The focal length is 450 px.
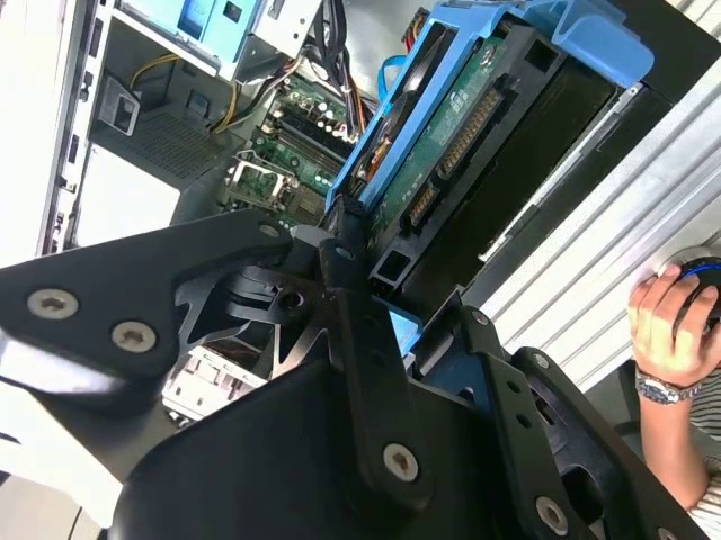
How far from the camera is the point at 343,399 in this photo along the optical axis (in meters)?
0.07

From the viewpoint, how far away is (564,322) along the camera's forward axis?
22.17 inches

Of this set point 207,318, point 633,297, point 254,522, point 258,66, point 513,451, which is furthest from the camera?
point 633,297

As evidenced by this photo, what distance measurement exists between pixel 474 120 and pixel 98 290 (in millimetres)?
86

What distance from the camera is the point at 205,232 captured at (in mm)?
96

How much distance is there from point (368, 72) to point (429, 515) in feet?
1.43

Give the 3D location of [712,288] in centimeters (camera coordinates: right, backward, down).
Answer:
(35.9, -44.8, 2.1)

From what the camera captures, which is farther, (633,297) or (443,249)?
(633,297)

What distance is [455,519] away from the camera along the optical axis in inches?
2.59

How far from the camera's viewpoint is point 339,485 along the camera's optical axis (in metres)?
0.06

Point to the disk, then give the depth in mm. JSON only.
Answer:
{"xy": [473, 124], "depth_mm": 106}

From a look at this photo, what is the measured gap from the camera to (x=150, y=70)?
1.376 feet

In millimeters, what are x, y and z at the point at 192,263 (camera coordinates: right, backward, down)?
(-32, -86, -1)

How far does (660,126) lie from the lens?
43.0 cm

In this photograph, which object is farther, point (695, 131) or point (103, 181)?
point (695, 131)

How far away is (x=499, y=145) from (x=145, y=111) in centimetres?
42.5

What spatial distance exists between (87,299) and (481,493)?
0.229 feet

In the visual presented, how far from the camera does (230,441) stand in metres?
0.06
